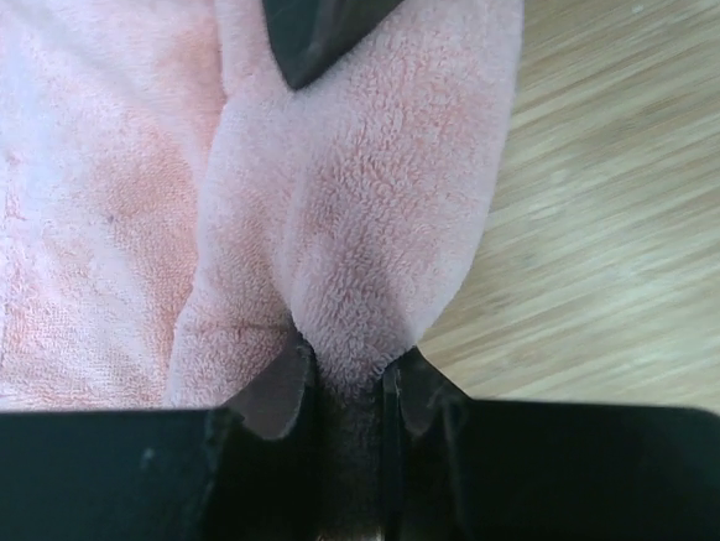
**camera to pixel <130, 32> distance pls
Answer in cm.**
Roughly 14.9 cm from the viewpoint.

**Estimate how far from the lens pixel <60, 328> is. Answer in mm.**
Maybe 167 mm.

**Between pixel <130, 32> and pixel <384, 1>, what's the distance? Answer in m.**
I'd say 0.092 m.

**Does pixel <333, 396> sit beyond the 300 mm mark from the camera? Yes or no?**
no

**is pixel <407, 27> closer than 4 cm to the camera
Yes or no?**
no

